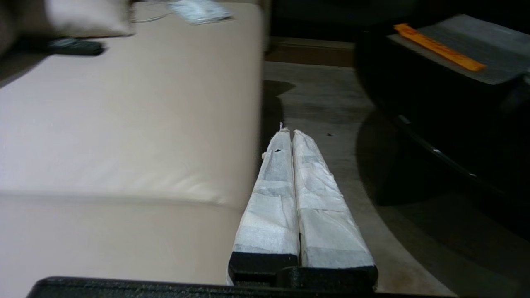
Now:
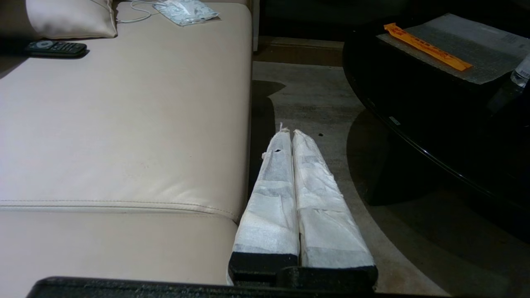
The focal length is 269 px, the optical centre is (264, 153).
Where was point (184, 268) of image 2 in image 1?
[197, 257]
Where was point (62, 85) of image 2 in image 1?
[81, 82]
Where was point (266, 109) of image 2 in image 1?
[275, 108]
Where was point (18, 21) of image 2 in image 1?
[39, 20]
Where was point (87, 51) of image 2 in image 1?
[105, 49]
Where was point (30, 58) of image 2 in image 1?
[51, 55]
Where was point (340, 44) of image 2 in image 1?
[351, 45]
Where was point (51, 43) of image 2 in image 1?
[71, 41]
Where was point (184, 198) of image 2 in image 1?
[197, 190]
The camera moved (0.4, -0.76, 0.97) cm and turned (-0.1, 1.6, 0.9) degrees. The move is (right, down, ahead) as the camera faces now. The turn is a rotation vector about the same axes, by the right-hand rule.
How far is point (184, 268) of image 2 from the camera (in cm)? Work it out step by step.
Same point in image 1: (197, 257)
Lens distortion: small
Corrected for the turn = (197, 257) rotated by (0.1, -1.6, -0.9) degrees = (191, 258)
Shift in y = 258 − 268 = -10 px
Pixels from centre = 258 − 153 = 105 px
Depth = (focal length × move down − pixels from centre × move ahead) ÷ shift = (269 × (-0.76) − 105 × 0.97) ÷ (-10) = (-204.44 − 101.85) ÷ (-10) = -306.29 ÷ (-10) = 30.6 cm
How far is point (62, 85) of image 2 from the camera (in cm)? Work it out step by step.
Same point in image 1: (81, 82)
Lens distortion: small
Corrected for the turn = (81, 82) rotated by (0.1, -1.6, -0.9) degrees = (69, 83)
Shift in x = 69 − 62 = 7 px, too small to triangulate
Estimated depth ≈ 51.4 cm
